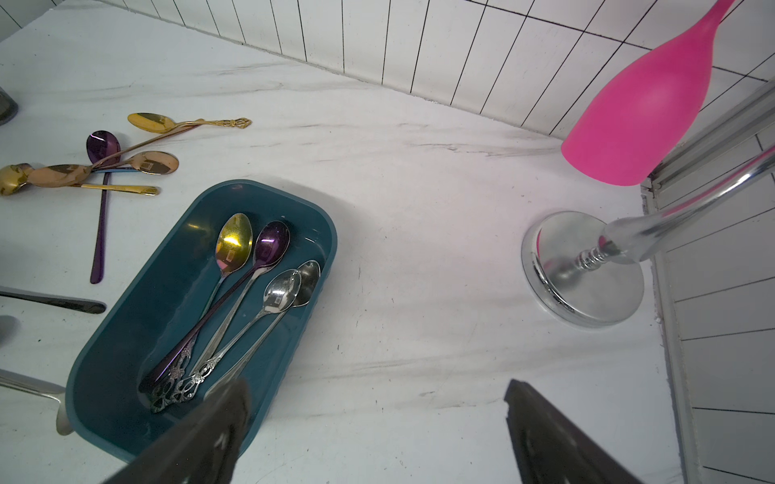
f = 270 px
**Question:** From the camera's view, which side of the handle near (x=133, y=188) faces away from the purple spoon near (x=273, y=240), left or right, so a sideways reach there won't hit the purple spoon near (x=273, y=240)?
(A) left (B) right
**Answer:** A

**Question:** To find the purple spoon near (x=273, y=240) in the image after spotting the handle, should I look right or left?
(A) right (B) left
**Answer:** A

**Question:** Treating the image as a 2D array with row 0 at the bottom, is the handle in a higher-numbered row than the silver spoon near (x=308, y=269)?
(A) no (B) yes
**Answer:** B

**Question:** Ranking the objects by how close they appear to the image's bottom edge, closest first, does the handle rank above the silver spoon near (x=308, y=269)?
(A) yes (B) no
**Answer:** B

**Question:** Scanning the gripper right-to-left across the camera view, does it line up with the silver spoon near (x=308, y=269) before or after crossing where it is now?
(A) before (B) after
**Answer:** B

**Question:** If the gripper visits the silver spoon near (x=308, y=269) and then comes home, is the outward part of the trip rightward as seen from the wrist camera?
(A) no (B) yes
**Answer:** A

